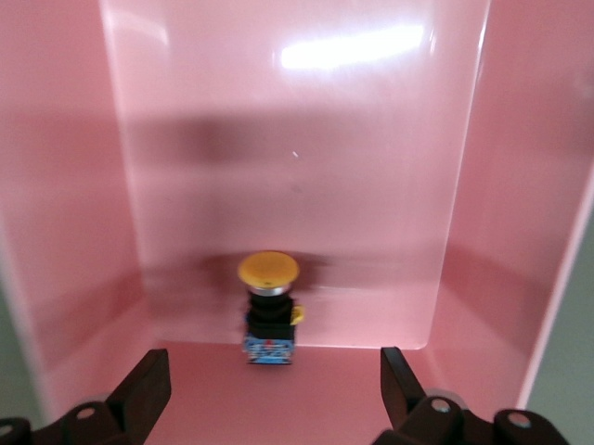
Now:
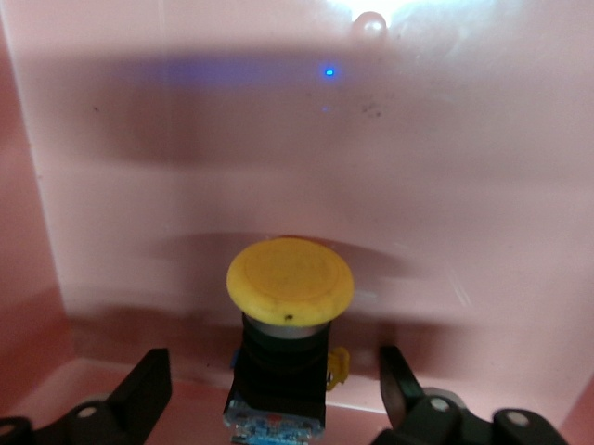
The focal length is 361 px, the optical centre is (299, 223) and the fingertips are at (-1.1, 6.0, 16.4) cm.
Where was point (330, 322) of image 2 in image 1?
[289, 285]
